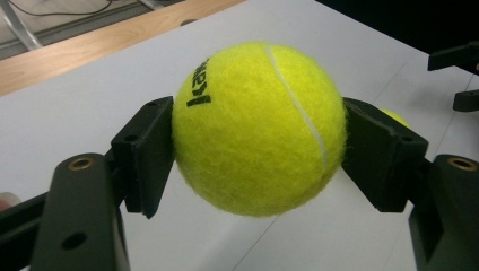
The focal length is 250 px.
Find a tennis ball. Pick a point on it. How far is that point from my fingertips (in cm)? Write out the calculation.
Where the fingertips would meet: pixel (250, 125), depth ≈ 10.8 cm
Tennis ball: pixel (260, 117), depth ≈ 7.7 cm
Forward = object depth − fingertip depth = 7.7 − 10.8 = -3.1 cm
Right of the fingertips ≈ 0.2 cm
Down from the fingertips ≈ -0.1 cm
Straight-line distance = √(forward² + right² + down²) = √((-3.1)² + 0.2² + (-0.1)²) = 3.1 cm
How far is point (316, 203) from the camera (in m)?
0.234
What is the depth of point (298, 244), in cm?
20.8
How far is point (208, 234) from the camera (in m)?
0.203
